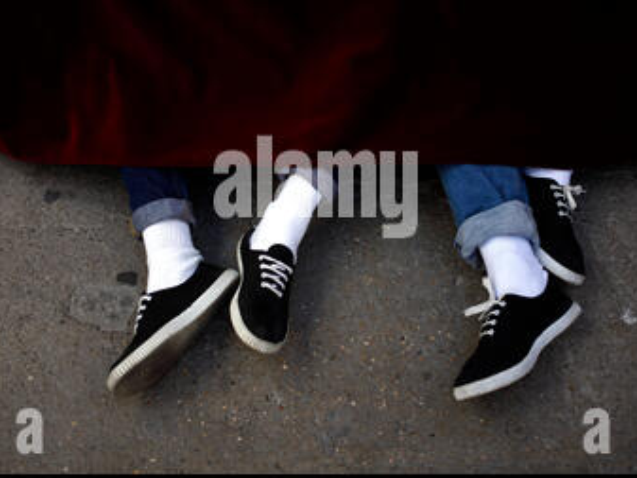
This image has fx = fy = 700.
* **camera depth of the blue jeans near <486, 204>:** 1121 millimetres
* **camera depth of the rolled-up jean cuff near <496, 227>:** 1096 millimetres
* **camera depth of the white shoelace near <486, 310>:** 1102 millimetres
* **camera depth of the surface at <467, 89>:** 1141 millimetres
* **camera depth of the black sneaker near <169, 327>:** 1063 millimetres
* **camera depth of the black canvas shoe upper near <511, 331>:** 1057 millimetres
